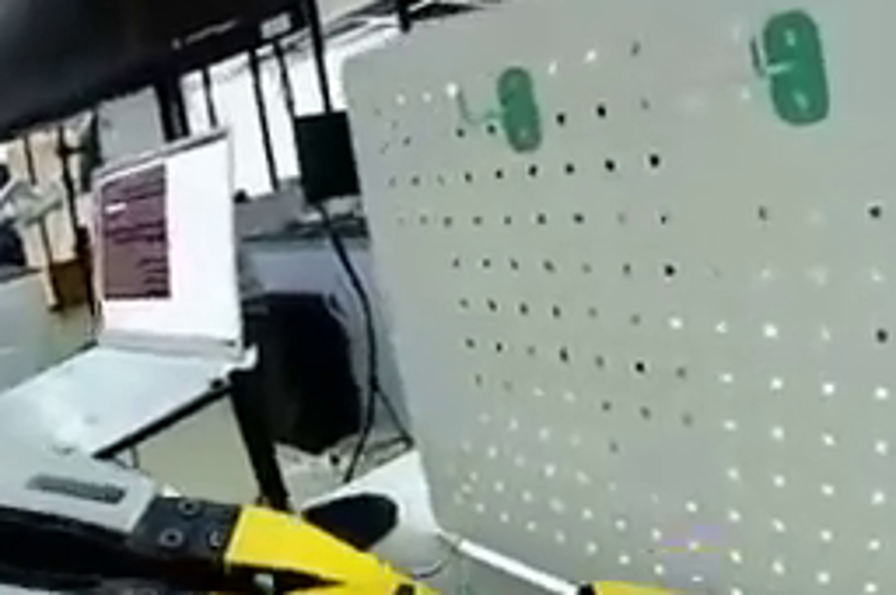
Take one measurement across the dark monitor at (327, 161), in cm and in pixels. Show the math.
True span ≈ 33.2 cm
Edge pixels: (320, 113), (332, 196)
Span in pixels = √((332 − 320)² + (196 − 113)²) = 84 px
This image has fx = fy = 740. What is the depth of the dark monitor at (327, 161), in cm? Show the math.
Distance = focal length × true span / span in pixels = 740 × 33.2 / 84 = 292.5 cm
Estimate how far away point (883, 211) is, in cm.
25.9
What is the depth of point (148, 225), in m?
0.83
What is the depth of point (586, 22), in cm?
33.9
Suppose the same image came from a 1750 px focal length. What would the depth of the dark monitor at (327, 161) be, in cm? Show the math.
Distance = focal length × true span / span in pixels = 1750 × 33.2 / 84 = 691.7 cm
